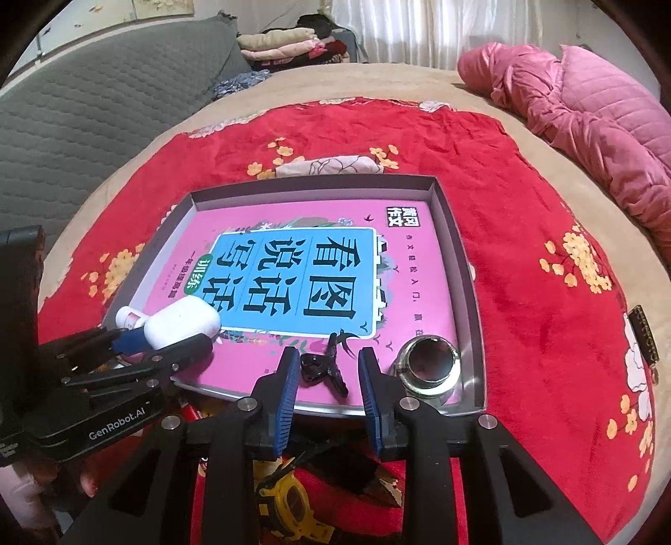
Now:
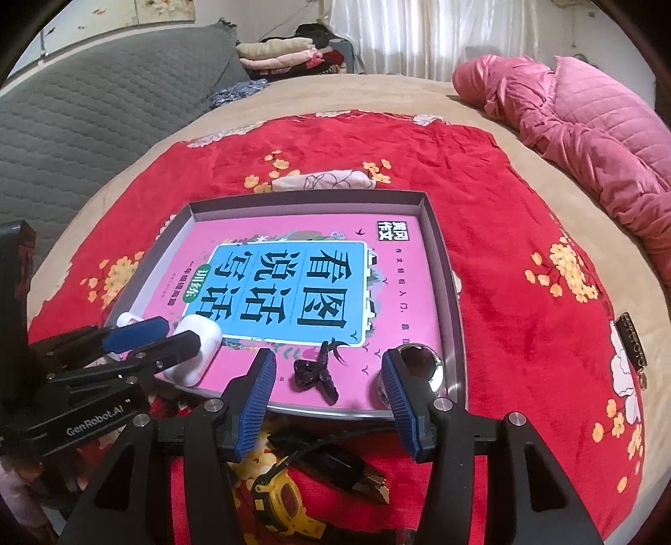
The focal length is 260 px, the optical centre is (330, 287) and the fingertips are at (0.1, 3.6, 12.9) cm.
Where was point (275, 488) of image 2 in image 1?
[280, 492]
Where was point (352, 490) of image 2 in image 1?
[361, 492]
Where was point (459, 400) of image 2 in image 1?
[477, 395]
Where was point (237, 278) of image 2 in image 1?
[240, 267]
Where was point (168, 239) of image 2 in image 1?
[169, 230]
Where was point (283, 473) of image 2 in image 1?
[289, 475]
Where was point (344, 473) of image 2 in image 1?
[352, 475]
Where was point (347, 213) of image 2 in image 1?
[354, 198]
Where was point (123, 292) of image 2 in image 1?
[123, 285]
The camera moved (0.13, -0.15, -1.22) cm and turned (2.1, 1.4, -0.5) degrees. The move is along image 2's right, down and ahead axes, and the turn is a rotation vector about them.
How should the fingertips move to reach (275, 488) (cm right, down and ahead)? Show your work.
Same point in image 1: (280, 492)
Lens distortion: large, but it has little effect on this depth
Without the rotation = (280, 492) rotated by (-2.1, -1.4, 0.5) degrees = (270, 509)
Parallax in y = 509 − 488 = 21 px
Pixels from centre = 509 − 287 = 222 px
Depth = (focal length × move down − pixels from centre × move ahead) ÷ parallax = (260 × (-0.15) − 222 × (-1.22)) ÷ 21 = (-39 − (-270.84)) ÷ 21 = 231.84 ÷ 21 = 11.0 cm
Right of the camera ≈ -3.1 cm
Down from the camera ≈ 11.2 cm
Offset = (right, down, depth) − fingertips = (-3.1, 11.2, 11.0) − (0.1, 3.6, 12.9) = (-3.2, 7.6, -1.9) cm
If I closed now, would that point be between the fingertips? no
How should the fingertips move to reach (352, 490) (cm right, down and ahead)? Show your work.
Same point in image 1: (361, 492)
Lens distortion: large, but it has little effect on this depth
Without the rotation = (361, 492) rotated by (-2.1, -1.4, 0.5) degrees = (354, 508)
Parallax in y = 508 − 490 = 18 px
Pixels from centre = 508 − 287 = 221 px
Depth = (focal length × move down − pixels from centre × move ahead) ÷ parallax = (260 × (-0.15) − 221 × (-1.22)) ÷ 18 = (-39 − (-269.62)) ÷ 18 = 230.62 ÷ 18 = 12.8 cm
Right of the camera ≈ 1.4 cm
Down from the camera ≈ 12.9 cm
Offset = (right, down, depth) − fingertips = (1.4, 12.9, 12.8) − (0.1, 3.6, 12.9) = (1.3, 9.3, -0.1) cm
If I closed now, would that point be between the fingertips? no
